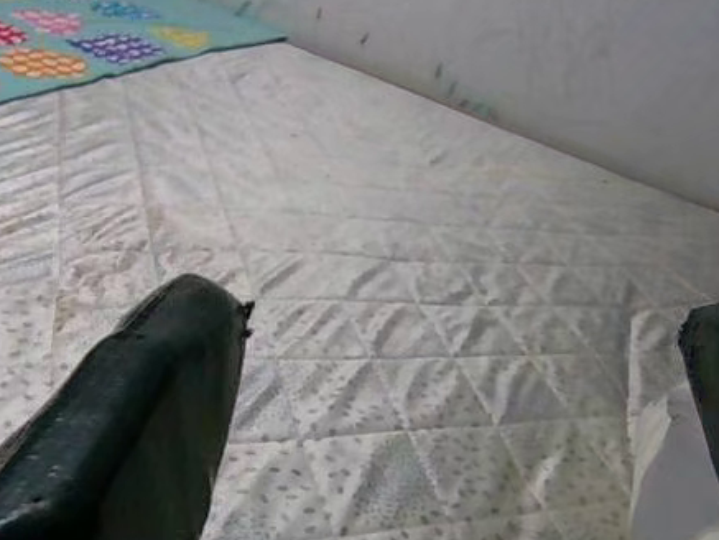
Q1. Pixel (135, 129) is how far from the camera? Use inches. Answer in a sentence.
A1. The camera is 40.4in from pixel (135, 129).

Q2. Tell me the distance from the camera to pixel (83, 387). Use inches. Tell me briefly.
A2. 2.7in, roughly.

Q3. Tell me how far into the scene pixel (48, 81) sits, measured from the camera. Use inches. Answer in a sentence.
A3. That's 43.7in.

Q4. Pixel (583, 465) and pixel (209, 465): which one is nearer to the camera? Answer in a sentence.
A4. Pixel (209, 465) is nearer.

Q5. Hey, which is nearer the camera, pixel (234, 372) or pixel (520, 369)? Answer in a sentence.
A5. The closer one is pixel (234, 372).

Q6. Measure the straight-line distance from pixel (48, 81) to pixel (83, 387). Use inches. Tell me briefly.
A6. Straight line: 46.5in.

